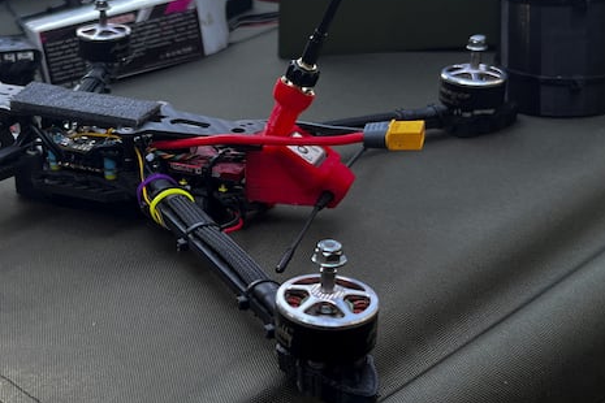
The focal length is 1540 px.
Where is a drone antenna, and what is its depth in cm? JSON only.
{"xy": [305, 66], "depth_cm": 76.1}
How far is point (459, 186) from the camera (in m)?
0.841
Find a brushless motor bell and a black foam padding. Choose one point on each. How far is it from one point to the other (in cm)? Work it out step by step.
Brushless motor bell: at (327, 312), depth ≈ 62.5 cm
Black foam padding: at (83, 105), depth ≈ 79.8 cm
Offset across the image ≈ 13.8 cm
Depth offset = 79.8 - 62.5 = 17.3 cm
Total distance = sqrt(offset across the image^2 + depth offset^2) = sqrt(13.8^2 + 17.3^2) = 22.1 cm
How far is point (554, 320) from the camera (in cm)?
71.6
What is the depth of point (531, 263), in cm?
76.2
